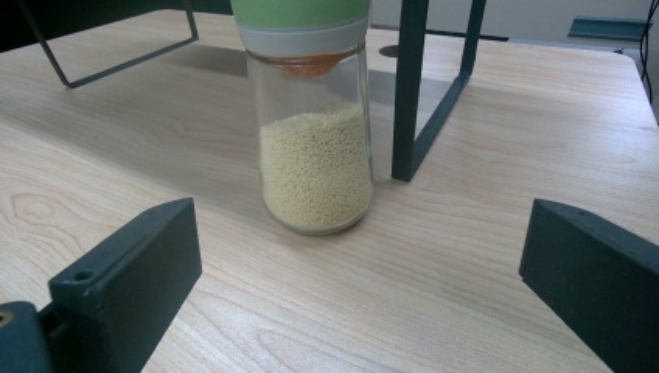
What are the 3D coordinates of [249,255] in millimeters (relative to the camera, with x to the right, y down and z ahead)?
(-42, 37, 182)

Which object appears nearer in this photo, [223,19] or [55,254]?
[55,254]

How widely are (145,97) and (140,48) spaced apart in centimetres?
18.1

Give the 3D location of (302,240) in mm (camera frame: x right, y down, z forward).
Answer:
(-14, 29, 189)

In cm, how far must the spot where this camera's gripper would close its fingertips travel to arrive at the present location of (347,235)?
8.0

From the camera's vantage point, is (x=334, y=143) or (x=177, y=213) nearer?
(x=177, y=213)

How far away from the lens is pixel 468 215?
198 millimetres

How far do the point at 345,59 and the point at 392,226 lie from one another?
9.9 cm

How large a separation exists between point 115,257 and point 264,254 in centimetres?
12.2

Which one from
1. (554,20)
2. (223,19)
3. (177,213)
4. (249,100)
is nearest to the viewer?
(177,213)

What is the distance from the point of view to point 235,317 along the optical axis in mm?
154

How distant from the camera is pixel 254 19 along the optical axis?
0.404 feet

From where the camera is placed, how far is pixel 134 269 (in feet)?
0.210

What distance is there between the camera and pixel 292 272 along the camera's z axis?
0.172 m

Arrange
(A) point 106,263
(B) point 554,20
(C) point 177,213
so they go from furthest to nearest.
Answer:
(B) point 554,20 > (C) point 177,213 > (A) point 106,263

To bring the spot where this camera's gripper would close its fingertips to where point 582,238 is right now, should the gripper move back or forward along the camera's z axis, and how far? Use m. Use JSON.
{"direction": "back", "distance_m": 0.041}

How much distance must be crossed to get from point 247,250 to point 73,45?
52.2 centimetres

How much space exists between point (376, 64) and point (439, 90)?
0.309ft

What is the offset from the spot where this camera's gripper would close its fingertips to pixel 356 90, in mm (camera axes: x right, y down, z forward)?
(4, -51, 36)

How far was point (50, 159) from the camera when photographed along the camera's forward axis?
0.264m

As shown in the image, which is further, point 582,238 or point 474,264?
point 474,264

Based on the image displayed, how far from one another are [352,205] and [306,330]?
65 millimetres

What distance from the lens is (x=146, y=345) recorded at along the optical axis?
0.223 feet

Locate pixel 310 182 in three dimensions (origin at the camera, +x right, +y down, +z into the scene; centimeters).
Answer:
(-0.9, -0.2, 16.4)

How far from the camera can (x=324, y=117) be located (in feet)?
0.483

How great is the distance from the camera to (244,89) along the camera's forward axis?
1.151 ft

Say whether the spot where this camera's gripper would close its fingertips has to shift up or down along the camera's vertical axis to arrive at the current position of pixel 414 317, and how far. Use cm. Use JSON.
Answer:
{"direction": "down", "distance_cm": 5.0}
